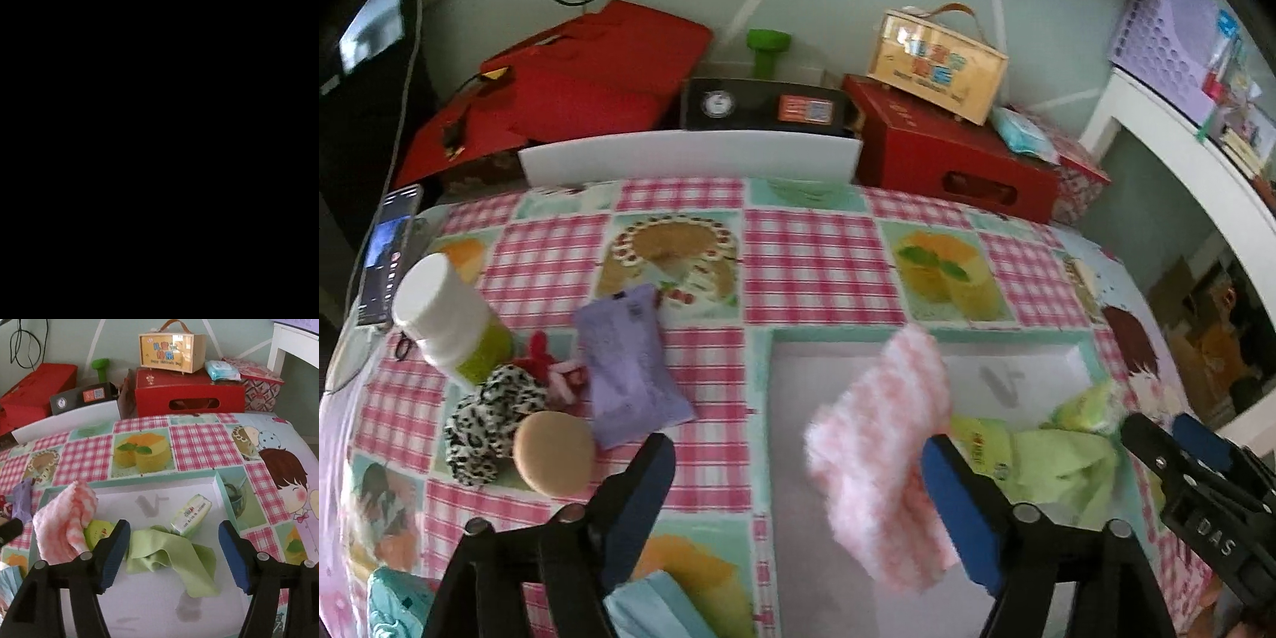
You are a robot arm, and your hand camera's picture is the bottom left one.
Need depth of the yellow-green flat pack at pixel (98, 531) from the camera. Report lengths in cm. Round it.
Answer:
19cm.
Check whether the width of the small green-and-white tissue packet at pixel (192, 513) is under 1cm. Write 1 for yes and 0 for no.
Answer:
0
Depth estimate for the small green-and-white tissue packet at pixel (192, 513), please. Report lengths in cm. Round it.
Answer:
17cm.
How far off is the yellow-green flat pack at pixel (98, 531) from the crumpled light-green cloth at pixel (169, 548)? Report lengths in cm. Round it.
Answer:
10cm.
